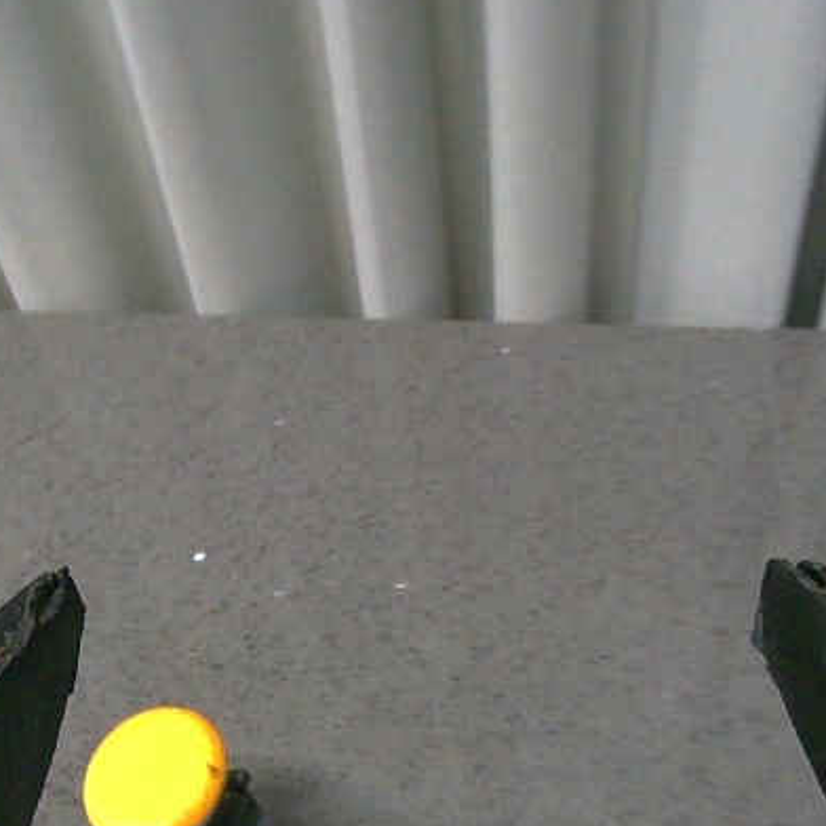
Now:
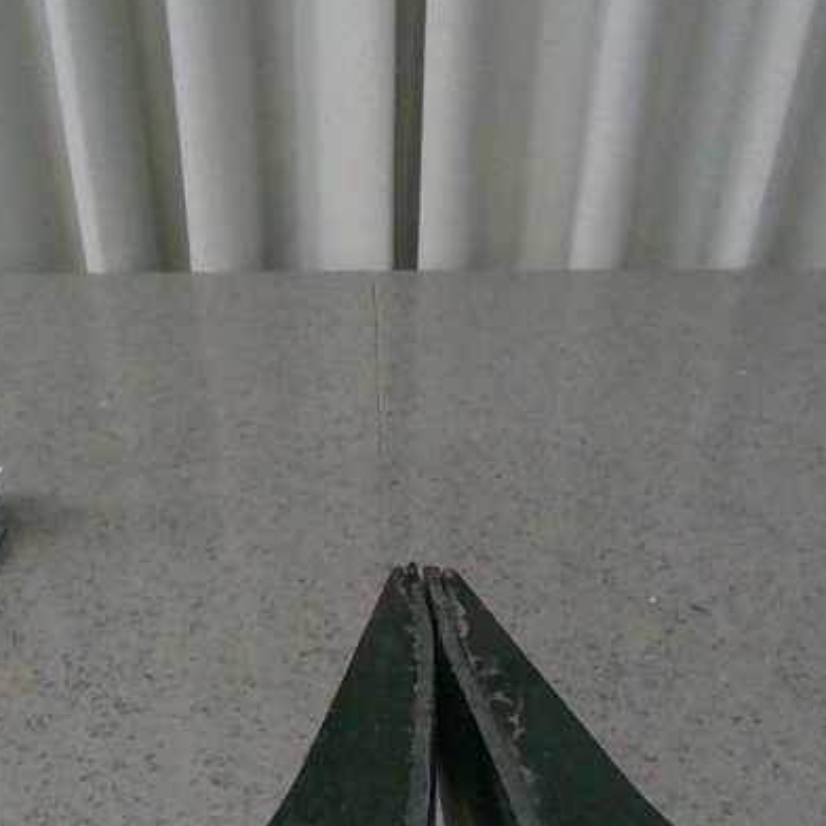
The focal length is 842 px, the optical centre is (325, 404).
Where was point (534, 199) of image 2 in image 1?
out of view
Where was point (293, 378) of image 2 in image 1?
[668, 559]
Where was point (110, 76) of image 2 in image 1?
[401, 76]
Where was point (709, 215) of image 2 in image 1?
out of view
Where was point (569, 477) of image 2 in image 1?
out of view
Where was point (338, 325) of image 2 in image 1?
[721, 447]
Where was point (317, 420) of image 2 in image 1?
[716, 661]
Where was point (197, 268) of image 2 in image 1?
[503, 314]
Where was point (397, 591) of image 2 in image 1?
on the gripper
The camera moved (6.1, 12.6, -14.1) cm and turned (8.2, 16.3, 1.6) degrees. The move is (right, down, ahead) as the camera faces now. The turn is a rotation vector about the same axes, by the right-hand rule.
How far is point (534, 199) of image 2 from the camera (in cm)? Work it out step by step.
In image 1: out of view, so can't triangulate
Estimated depth: about 65.0 cm
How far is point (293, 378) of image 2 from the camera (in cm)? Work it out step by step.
In image 1: (668, 559)
Lens distortion: small
Corrected for the turn = (668, 559) rotated by (-8.2, -16.3, -1.6) degrees = (424, 666)
Disparity in y = 666 - 378 = 288 px
Pixels from centre = 666 - 404 = 262 px
Depth = (focal length * move down - pixels from centre * move ahead) / disparity = (842 * 12.6 - 262 * (-14.1)) / 288 = (10609.2 - (-3694.2)) / 288 = 14303.4 / 288 = 49.7 cm
